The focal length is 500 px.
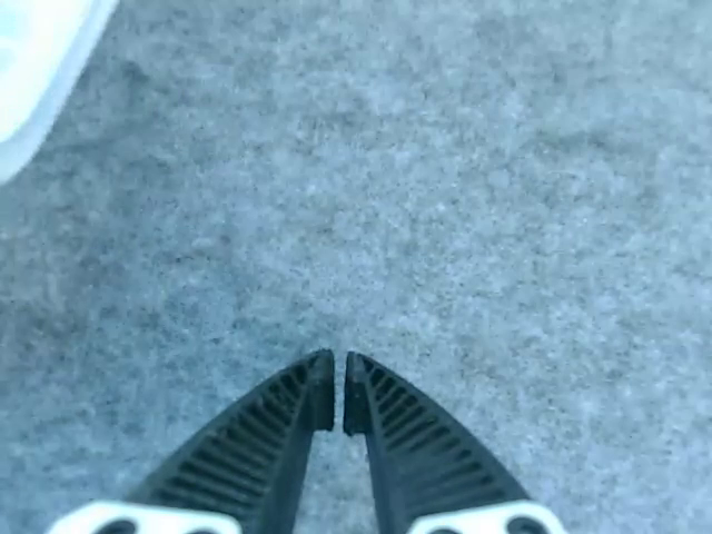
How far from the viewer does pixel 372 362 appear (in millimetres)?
119

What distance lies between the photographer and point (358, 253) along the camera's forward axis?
0.487ft

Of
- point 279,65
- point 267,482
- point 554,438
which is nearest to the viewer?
point 267,482

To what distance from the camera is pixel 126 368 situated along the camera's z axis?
14.1 cm

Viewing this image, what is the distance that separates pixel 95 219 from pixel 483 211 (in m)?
0.116

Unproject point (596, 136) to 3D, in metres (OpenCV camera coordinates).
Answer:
(0.071, -0.041, 0.157)

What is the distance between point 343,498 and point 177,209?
9.5 cm

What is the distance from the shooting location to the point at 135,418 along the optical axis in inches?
5.43

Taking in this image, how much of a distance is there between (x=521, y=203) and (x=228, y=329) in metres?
0.094

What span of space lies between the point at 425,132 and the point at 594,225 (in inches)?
2.29

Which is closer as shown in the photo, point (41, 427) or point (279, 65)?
point (41, 427)

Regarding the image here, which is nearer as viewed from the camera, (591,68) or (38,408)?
(38,408)

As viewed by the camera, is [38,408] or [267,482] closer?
[267,482]

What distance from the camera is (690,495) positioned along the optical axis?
0.440ft

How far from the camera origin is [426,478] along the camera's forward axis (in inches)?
3.35

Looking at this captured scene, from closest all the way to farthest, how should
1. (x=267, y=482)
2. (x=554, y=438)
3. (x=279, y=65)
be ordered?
(x=267, y=482) → (x=554, y=438) → (x=279, y=65)

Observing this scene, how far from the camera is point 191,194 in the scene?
15.1 cm

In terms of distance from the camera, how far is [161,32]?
0.536 ft

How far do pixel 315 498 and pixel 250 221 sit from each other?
0.261 feet

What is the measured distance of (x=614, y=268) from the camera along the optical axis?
0.148 m

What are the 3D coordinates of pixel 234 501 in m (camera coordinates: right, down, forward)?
(-0.022, 0.038, 0.081)

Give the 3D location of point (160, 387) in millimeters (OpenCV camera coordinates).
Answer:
(-58, 33, 140)

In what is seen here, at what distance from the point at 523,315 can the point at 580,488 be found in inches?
1.88
